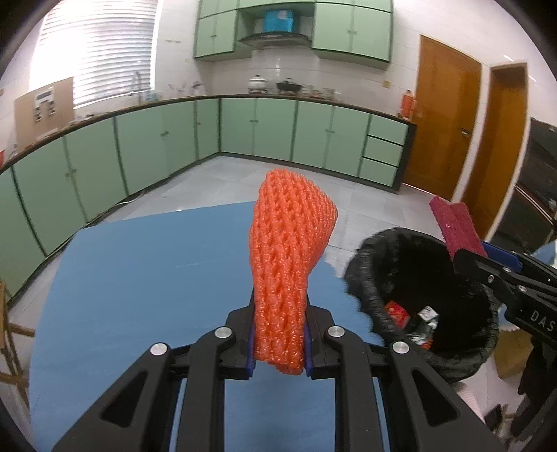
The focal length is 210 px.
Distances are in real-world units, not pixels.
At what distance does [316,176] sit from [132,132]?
5.655 feet

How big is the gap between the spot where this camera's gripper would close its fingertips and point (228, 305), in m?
0.172

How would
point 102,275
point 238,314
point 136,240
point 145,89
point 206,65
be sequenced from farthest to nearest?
point 206,65, point 145,89, point 136,240, point 102,275, point 238,314

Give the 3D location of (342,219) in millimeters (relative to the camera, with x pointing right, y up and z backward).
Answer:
(444, 118, -1437)

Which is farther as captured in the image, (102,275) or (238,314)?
(102,275)

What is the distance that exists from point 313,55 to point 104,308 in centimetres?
278.7

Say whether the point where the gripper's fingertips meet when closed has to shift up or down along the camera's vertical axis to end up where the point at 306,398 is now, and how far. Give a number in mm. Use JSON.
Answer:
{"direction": "down", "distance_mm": 142}

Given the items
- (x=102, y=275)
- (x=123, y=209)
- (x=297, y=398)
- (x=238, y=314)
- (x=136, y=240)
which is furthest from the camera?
(x=123, y=209)

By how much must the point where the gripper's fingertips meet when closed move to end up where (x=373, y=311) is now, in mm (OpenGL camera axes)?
(134, -71, -137)

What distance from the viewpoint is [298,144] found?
6.679 feet

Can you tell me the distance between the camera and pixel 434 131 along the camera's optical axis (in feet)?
5.754

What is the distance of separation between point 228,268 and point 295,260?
0.244 meters

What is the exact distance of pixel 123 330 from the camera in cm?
21.5

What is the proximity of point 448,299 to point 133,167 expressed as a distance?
6.487 feet

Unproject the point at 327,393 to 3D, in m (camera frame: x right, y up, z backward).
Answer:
(0.055, -0.175, -0.187)

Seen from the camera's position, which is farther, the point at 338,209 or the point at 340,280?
the point at 338,209

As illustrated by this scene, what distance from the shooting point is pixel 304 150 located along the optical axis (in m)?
2.046

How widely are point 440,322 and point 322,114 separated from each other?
6.396 feet

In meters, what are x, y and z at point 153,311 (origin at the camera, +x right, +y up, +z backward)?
(-0.177, -0.105, -0.250)

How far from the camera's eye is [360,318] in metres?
0.267

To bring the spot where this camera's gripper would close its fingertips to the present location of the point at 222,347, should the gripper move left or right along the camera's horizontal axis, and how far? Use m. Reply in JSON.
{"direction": "left", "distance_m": 0.020}

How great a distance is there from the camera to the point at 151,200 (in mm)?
1485

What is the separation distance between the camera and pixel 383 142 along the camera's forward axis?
1.694 metres

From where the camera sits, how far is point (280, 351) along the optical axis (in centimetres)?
7.6

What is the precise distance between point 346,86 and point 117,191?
2513 mm

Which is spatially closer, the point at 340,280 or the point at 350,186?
the point at 340,280

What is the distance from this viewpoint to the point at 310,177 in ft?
6.594
